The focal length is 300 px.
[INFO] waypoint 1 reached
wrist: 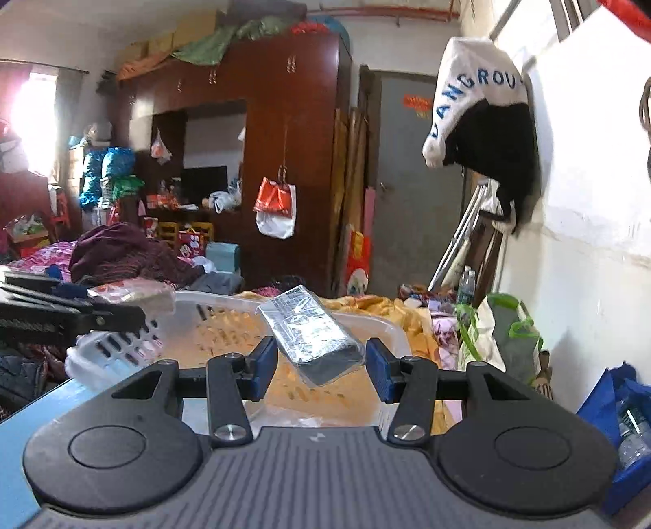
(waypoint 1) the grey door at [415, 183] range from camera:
2.38 m
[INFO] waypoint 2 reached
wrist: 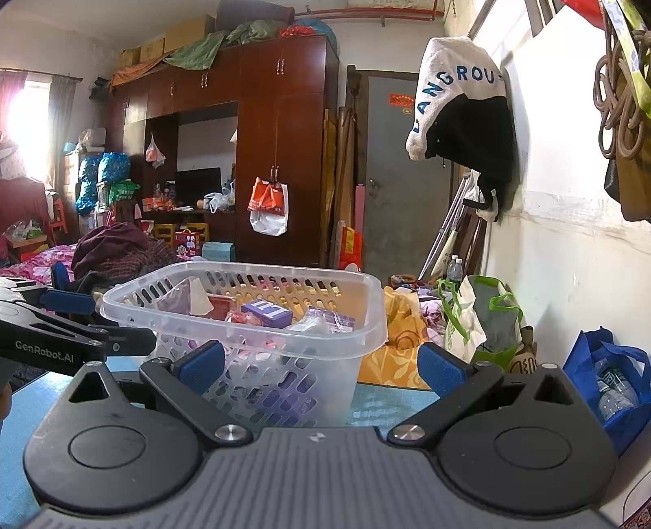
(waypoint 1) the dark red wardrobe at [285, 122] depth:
2.20 m
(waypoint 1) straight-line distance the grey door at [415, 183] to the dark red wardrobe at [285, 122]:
1.18 m
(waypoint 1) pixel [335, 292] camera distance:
2.56 m
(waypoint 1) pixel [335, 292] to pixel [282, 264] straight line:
0.50 m
